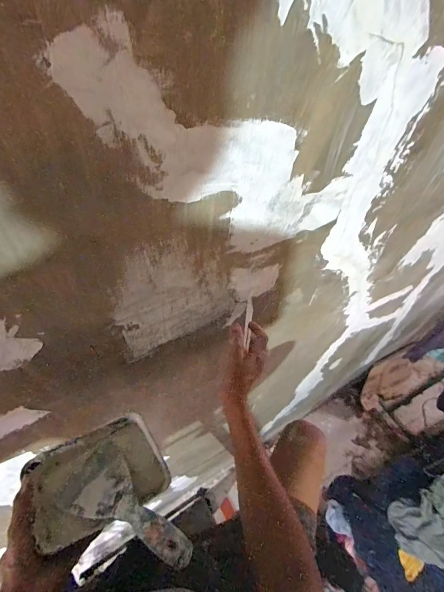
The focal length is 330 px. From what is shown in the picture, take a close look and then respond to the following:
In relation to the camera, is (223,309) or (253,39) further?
(223,309)

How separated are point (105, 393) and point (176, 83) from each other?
1.711 feet

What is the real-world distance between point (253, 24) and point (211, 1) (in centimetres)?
3.9

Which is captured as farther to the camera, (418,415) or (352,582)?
(418,415)

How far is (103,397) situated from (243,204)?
17.32 inches

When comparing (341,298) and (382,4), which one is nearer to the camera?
(382,4)

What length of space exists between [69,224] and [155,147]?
0.104 metres

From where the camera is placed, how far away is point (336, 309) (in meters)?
0.908

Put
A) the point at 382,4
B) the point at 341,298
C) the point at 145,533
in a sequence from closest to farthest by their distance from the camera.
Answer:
1. the point at 382,4
2. the point at 145,533
3. the point at 341,298

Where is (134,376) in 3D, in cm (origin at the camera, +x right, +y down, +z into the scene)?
(-16.3, 14.9, 60.6)

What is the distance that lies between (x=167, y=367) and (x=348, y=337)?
807 millimetres

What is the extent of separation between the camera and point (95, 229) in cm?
31.2

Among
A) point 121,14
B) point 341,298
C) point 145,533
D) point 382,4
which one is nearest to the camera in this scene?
point 121,14

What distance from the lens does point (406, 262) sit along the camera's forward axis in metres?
0.891

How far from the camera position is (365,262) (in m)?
0.733

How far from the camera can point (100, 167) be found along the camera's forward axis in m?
0.270

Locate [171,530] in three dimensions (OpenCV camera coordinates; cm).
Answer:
(-5.7, 26.5, 36.7)

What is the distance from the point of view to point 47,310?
14.55 inches

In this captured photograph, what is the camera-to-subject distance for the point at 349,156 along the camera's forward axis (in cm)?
41.9

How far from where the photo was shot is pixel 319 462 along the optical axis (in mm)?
625

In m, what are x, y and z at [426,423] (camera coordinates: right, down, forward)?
(1.450, 0.907, 2.307)

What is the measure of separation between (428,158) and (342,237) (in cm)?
17.5

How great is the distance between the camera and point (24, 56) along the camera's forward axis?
0.641 feet
